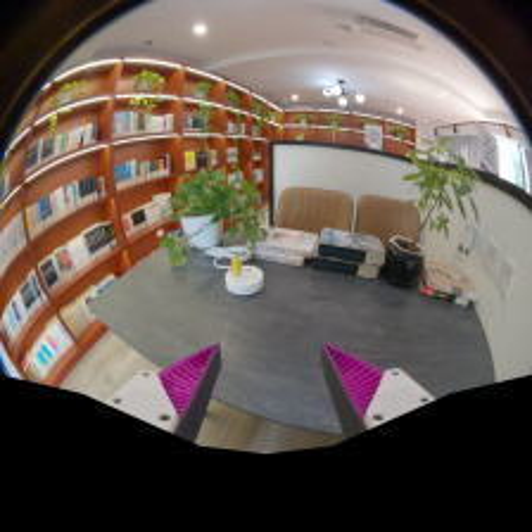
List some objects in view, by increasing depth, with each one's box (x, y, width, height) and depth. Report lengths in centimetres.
- black plant pot: [382, 235, 43, 52]; 49.8 cm
- white round device: [226, 266, 38, 28]; 51.1 cm
- yellow object: [230, 256, 12, 20]; 52.9 cm
- book: [318, 228, 67, 38]; 55.3 cm
- green plant: [159, 169, 107, 97]; 60.1 cm
- book: [311, 249, 69, 29]; 60.3 cm
- book: [256, 228, 62, 31]; 67.5 cm
- white plant pot: [180, 214, 43, 35]; 72.3 cm
- brown leather chair: [354, 195, 66, 52]; 102.1 cm
- brown leather chair: [276, 188, 78, 45]; 107.5 cm
- green plant: [228, 88, 12, 19]; 219.3 cm
- green plant: [392, 126, 16, 16]; 312.0 cm
- green plant: [325, 114, 15, 26]; 371.7 cm
- green plant: [294, 114, 17, 14]; 393.3 cm

